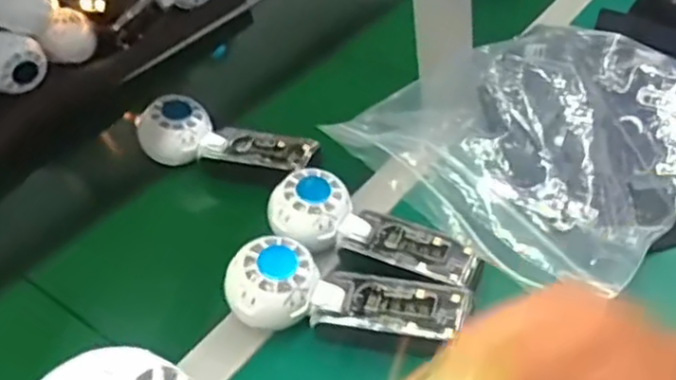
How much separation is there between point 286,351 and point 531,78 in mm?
295

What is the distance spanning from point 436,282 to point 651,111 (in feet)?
0.897

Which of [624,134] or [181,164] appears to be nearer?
[624,134]

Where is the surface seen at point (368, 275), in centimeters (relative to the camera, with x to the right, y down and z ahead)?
(2.4, 6.1, 50.5)

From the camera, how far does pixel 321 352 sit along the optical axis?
50.0 cm

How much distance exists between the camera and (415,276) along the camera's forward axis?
498 mm

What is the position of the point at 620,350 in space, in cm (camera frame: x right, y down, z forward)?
(10.7, 6.1, 25.3)

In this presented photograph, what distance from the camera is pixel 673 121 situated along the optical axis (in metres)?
0.590

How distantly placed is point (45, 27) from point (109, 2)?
0.241 feet

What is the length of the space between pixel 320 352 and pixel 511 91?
0.811ft

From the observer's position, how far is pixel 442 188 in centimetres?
48.0

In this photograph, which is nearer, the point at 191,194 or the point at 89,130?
the point at 191,194

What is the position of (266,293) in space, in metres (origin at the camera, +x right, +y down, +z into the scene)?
(-0.045, 0.068, 0.478)

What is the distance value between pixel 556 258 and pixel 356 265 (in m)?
0.151

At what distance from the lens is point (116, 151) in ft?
2.987

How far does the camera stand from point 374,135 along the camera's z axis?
1.824 ft

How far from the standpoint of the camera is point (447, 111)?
60.1cm

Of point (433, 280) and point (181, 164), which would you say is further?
point (181, 164)

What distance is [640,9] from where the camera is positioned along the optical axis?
690 mm

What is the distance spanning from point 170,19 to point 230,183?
309mm

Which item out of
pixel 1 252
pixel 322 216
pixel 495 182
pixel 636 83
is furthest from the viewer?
pixel 1 252

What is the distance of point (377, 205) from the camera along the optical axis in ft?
1.784

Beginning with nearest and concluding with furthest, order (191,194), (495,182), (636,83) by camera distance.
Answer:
(495,182), (636,83), (191,194)
